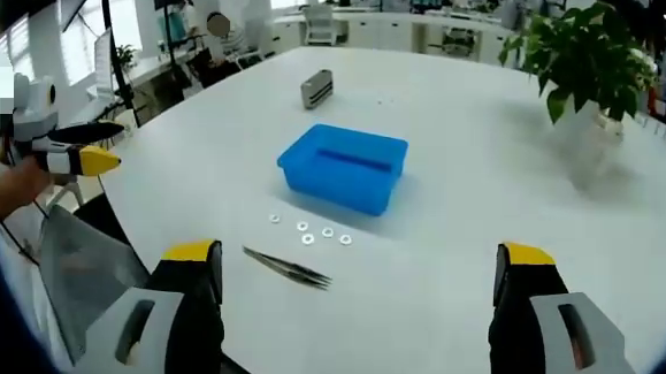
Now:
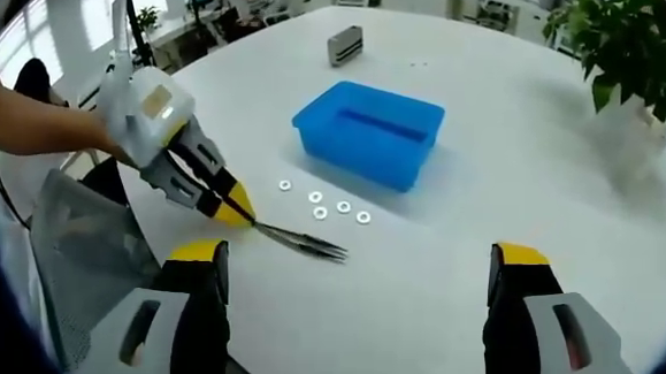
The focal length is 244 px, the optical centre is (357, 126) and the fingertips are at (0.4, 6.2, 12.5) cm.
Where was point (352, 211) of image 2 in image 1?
[335, 235]
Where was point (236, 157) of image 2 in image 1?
[227, 195]
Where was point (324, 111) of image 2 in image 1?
[304, 151]
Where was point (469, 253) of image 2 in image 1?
[443, 262]
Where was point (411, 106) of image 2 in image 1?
[378, 142]
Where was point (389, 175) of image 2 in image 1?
[364, 202]
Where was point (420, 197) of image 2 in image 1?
[393, 218]
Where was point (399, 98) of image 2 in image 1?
[368, 136]
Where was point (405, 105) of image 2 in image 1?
[373, 141]
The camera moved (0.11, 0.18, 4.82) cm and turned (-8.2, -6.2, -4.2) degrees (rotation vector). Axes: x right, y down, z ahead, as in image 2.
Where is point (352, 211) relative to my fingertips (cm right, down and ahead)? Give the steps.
Same point in image 1: (335, 235)
Lens distortion: too large to triangulate
Depth by eye ≈ 25.5 cm
Right of the camera ≈ -0.6 cm
Down from the camera ≈ 9.2 cm
Offset = (right, down, depth) - fingertips = (-0.6, 9.2, 25.5) - (0.4, 6.2, 12.5) = (-1.0, 3.0, 13.0) cm
Between the fingers? no
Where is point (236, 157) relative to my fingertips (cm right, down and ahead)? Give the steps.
Same point in image 1: (227, 195)
Lens distortion: too large to triangulate
Depth by eye ≈ 32.4 cm
Right of the camera ≈ -17.8 cm
Down from the camera ≈ 4.5 cm
Offset = (right, down, depth) - fingertips = (-17.8, 4.5, 32.4) - (0.4, 6.2, 12.5) = (-18.2, -1.7, 19.9) cm
Between the fingers? no
